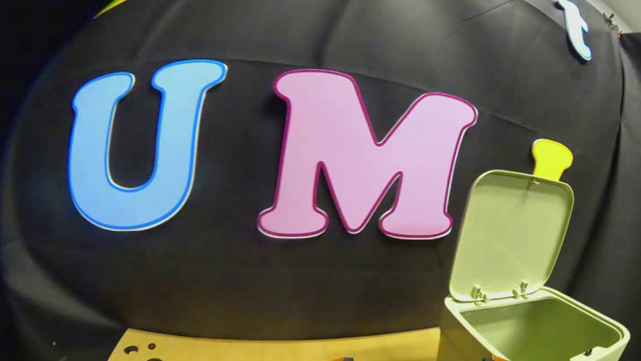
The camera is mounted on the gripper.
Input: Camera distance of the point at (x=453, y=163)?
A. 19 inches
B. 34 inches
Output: A
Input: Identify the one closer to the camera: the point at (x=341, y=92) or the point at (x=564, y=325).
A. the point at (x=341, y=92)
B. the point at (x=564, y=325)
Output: B
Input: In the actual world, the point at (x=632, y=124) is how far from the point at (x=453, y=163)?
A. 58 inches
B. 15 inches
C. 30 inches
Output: C
